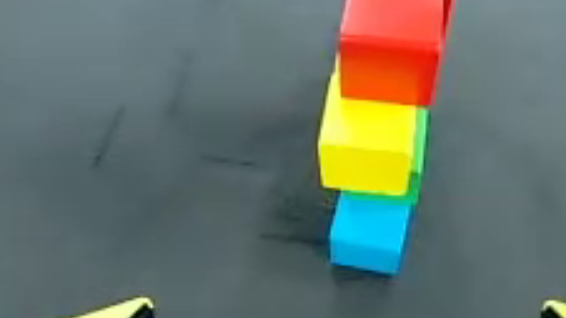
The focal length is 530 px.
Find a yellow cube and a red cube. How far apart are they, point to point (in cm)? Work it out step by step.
Yellow cube: pixel (366, 136), depth ~ 17.0 cm
Red cube: pixel (389, 43), depth ~ 15.6 cm
Gap across the image ~ 2.9 cm
Depth gap = 17.0 - 15.6 = 1.4 cm
Total distance = sqrt(gap across the image**2 + depth gap**2) = sqrt(2.9**2 + 1.4**2) = 3.2 cm
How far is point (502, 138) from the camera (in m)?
0.27
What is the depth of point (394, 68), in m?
0.16
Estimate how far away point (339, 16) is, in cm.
32.7
